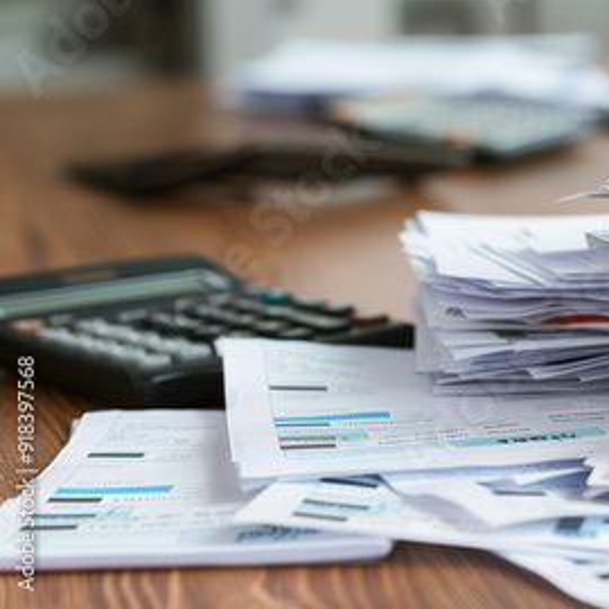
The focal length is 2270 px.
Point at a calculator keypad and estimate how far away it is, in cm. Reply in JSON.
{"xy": [190, 325], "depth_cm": 100.1}
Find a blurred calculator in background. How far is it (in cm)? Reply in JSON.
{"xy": [465, 122], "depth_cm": 162.2}
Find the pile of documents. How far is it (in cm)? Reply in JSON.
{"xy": [429, 71], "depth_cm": 192.2}
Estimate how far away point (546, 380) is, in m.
0.933
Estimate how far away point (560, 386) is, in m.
0.928
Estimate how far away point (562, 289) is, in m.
0.933
